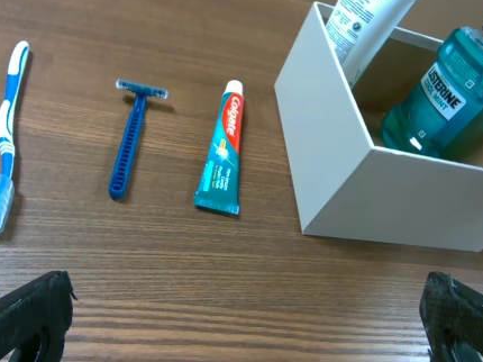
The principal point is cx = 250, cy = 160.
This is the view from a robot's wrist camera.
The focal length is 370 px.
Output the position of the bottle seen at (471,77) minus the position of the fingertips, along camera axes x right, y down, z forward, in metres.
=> (0.189, -0.105, 0.211)
